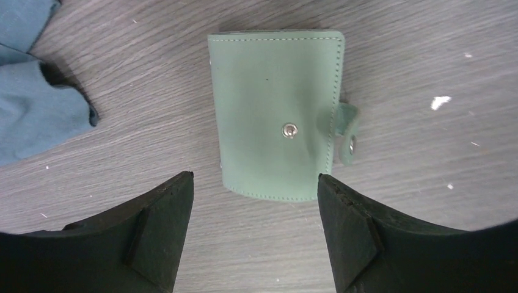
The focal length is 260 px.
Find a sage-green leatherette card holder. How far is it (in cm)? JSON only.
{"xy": [275, 68], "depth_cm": 13.7}
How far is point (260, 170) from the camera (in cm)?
16.9
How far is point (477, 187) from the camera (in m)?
0.176
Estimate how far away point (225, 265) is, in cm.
25.9
